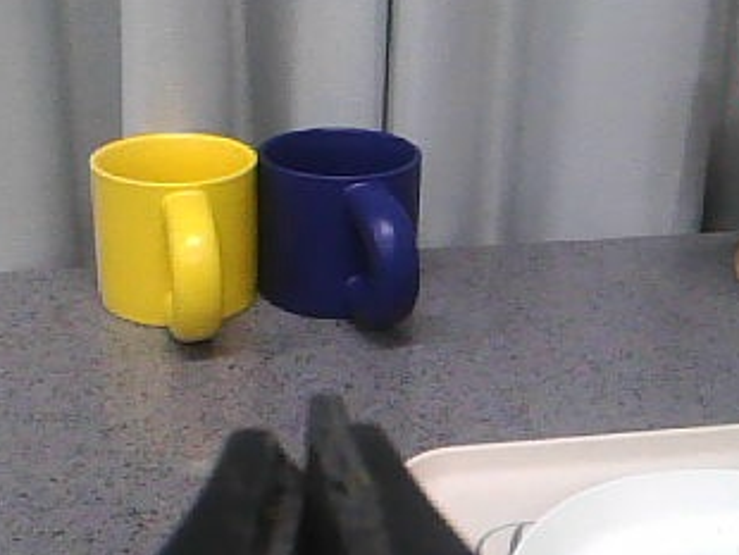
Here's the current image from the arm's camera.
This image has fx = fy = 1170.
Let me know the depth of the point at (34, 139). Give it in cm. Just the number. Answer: 66
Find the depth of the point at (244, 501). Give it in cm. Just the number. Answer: 10
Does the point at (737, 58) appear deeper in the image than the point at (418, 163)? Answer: Yes.
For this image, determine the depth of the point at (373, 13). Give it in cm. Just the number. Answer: 65
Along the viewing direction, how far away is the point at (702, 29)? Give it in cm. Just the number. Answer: 68
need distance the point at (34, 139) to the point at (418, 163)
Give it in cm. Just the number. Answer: 22
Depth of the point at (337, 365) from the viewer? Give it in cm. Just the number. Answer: 58
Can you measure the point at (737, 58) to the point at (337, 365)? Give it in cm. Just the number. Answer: 32
